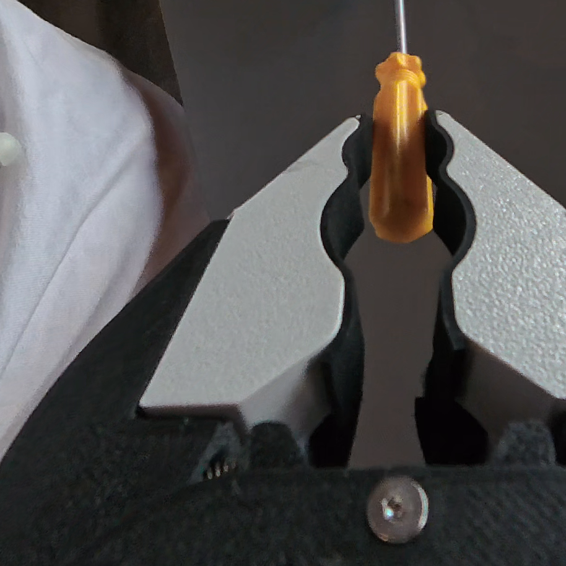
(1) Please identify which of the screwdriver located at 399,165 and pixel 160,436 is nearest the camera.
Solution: Between the screwdriver located at 399,165 and pixel 160,436, the one more in the foreground is pixel 160,436.
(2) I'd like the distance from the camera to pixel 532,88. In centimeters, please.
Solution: The depth of pixel 532,88 is 18.3 cm.
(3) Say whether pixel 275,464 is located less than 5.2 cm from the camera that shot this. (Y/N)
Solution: N
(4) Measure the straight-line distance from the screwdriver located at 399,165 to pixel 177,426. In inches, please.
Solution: The estimated distance from pixel 177,426 to the screwdriver located at 399,165 is 3.5 in.
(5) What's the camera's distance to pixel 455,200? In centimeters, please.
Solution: From where the picture was taken, pixel 455,200 is about 9.4 cm away.
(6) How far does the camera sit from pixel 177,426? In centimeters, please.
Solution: Seen from the camera, pixel 177,426 lies at a depth of 7.3 cm.
